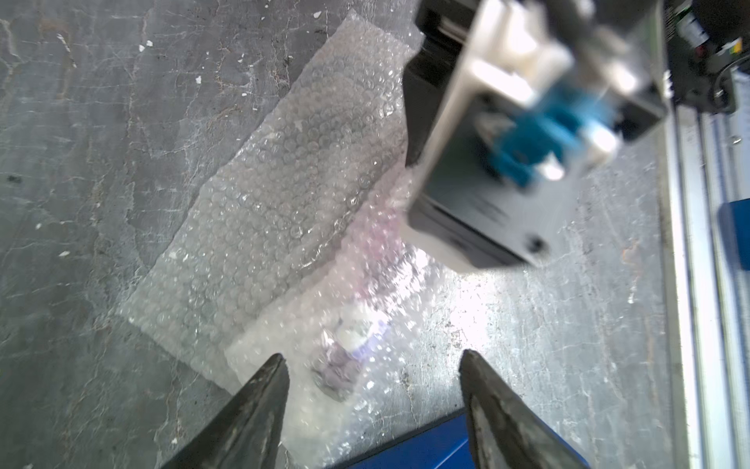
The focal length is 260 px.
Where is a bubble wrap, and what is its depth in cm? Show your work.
Position in the image: (256, 241)
Endpoints: (174, 354), (399, 42)
Size in pixels = √((399 - 174)² + (354 - 42)²) = 385 px
Real size ≈ 30.3 cm
Depth = focal length · real size / size in pixels = 260 · 30.3 / 385 = 20.5 cm
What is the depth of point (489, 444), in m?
0.074
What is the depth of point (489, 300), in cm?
21.1
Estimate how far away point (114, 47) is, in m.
0.218
